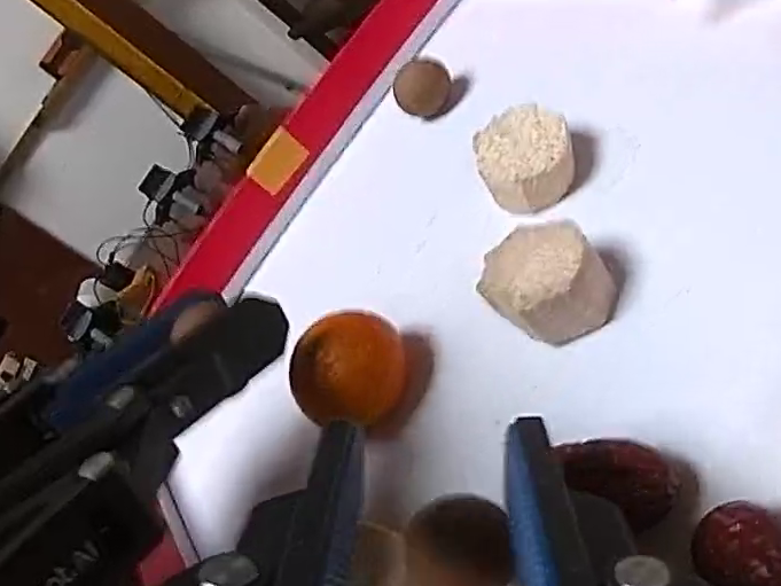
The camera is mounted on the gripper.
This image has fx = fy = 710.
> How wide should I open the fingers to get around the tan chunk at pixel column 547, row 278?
Around 2.5 centimeters
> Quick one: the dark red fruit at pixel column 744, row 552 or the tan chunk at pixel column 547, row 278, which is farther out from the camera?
The tan chunk
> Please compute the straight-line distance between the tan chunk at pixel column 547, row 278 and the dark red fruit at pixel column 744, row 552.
Around 7.5 centimeters
